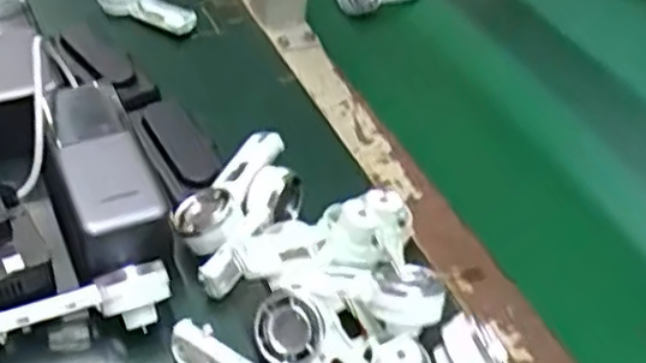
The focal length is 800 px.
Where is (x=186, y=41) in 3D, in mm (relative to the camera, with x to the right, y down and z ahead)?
(-113, -116, 655)

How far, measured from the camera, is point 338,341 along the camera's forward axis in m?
0.423

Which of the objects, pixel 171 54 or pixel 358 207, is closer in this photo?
pixel 358 207

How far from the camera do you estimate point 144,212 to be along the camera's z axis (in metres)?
0.444

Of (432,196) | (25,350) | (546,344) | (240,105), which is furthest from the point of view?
(240,105)

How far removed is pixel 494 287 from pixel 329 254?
118 millimetres

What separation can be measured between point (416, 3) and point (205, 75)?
22.9 cm

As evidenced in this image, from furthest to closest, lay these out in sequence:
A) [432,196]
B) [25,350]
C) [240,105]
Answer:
[240,105] → [432,196] → [25,350]

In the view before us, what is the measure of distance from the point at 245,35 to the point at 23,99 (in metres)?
0.215

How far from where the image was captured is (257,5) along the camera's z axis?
687 millimetres

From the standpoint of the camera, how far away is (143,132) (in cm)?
53.1

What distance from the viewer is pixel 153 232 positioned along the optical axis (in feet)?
1.479

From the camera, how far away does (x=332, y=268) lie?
1.468 feet

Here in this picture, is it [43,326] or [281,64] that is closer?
[43,326]

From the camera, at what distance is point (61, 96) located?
0.507m

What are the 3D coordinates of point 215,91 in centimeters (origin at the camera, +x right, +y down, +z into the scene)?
(-8.7, -7.3, 64.4)

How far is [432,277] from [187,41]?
330 mm

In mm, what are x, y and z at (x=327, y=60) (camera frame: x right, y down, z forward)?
(3, -99, 656)

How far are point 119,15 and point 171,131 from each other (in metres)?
0.182

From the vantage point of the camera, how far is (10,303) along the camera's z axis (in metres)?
0.426

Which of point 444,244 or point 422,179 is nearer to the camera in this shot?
point 444,244

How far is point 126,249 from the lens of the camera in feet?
1.460

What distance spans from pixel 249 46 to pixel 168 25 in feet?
0.226
